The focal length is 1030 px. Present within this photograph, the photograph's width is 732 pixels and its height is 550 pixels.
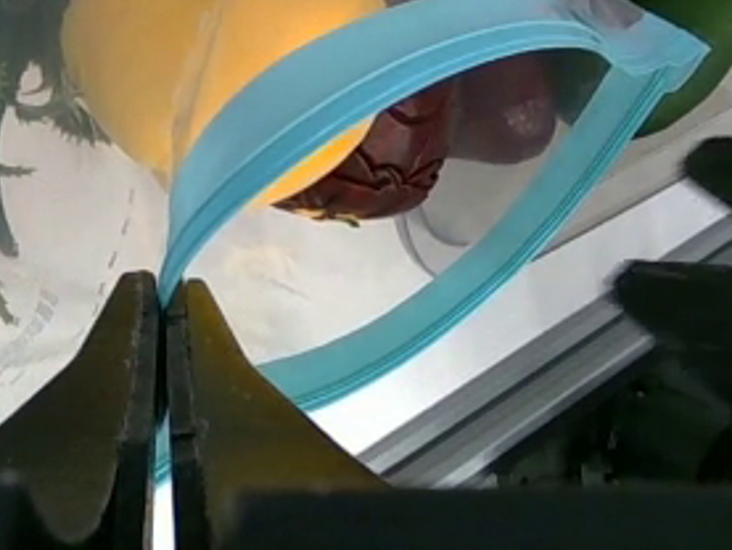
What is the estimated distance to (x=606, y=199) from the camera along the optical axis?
441 millimetres

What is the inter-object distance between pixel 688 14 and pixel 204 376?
369 mm

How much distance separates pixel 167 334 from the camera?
119 millimetres

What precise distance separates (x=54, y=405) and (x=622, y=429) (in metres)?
0.558

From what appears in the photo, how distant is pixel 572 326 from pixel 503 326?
2.45 inches

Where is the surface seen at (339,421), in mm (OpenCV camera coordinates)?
(-14, 68, 498)

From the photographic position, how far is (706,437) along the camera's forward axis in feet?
1.912

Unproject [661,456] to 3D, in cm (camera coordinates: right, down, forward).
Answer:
(15.5, 9.5, 59.9)

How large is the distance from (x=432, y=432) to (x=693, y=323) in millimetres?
310

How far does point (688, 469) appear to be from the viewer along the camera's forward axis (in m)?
0.590

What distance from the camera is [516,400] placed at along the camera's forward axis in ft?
1.932

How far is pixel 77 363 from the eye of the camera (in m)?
0.104

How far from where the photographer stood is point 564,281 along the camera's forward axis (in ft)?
1.908

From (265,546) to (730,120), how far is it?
0.488 m

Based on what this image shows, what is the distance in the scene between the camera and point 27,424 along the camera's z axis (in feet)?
0.286

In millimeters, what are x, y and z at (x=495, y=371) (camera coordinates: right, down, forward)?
(66, 49, 570)

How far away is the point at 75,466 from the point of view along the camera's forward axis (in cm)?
7.8
